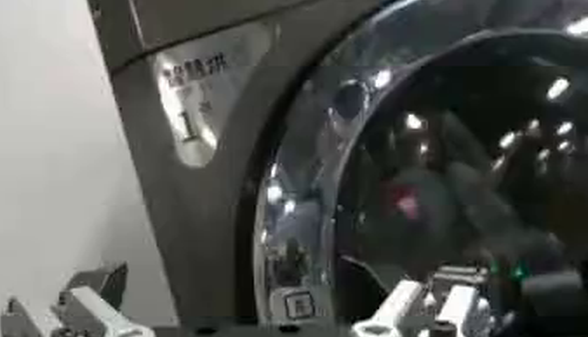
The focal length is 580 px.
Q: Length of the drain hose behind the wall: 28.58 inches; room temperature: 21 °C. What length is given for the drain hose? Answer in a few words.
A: 28.58 inches
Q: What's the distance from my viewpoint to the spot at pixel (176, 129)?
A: 57.7 cm
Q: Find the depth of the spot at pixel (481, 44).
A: 60.7 cm
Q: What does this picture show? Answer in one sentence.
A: A gripper is in front of a grey appliance that looks like a front-loading washing machine, with a shiny silver ring around its dark round glass door.
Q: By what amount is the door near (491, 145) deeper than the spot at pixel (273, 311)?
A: 11.3 cm
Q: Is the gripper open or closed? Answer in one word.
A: Open
